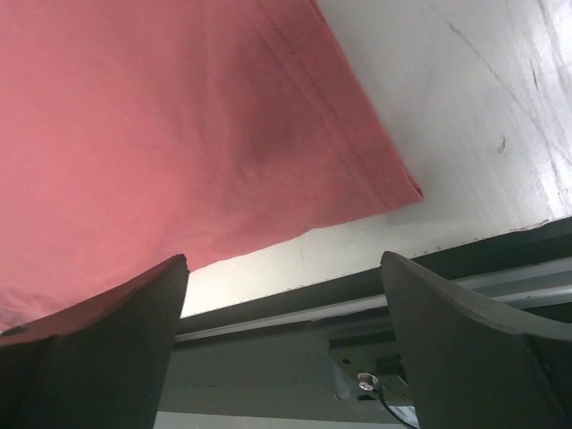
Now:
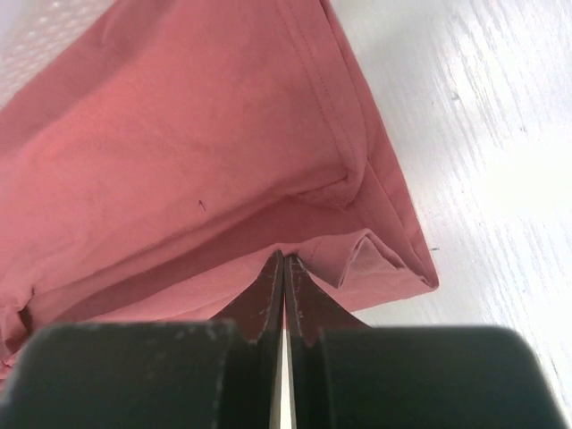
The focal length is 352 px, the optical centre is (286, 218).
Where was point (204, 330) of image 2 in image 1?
on the gripper
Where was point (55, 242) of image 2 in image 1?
out of view
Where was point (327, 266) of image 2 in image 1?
moved
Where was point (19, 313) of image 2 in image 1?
out of view
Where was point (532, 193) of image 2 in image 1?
out of view
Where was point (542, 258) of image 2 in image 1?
out of view
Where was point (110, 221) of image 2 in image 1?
out of view
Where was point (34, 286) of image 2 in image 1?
out of view
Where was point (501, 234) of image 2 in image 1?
out of view
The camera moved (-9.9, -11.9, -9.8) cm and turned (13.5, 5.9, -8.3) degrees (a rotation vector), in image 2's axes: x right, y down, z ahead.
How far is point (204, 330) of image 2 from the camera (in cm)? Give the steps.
Same point in image 1: it moves with the camera, so can't triangulate
Estimated depth ≈ 3.4 cm
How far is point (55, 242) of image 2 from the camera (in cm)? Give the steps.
Same point in image 1: out of view, so can't triangulate
Estimated depth ≈ 29.9 cm
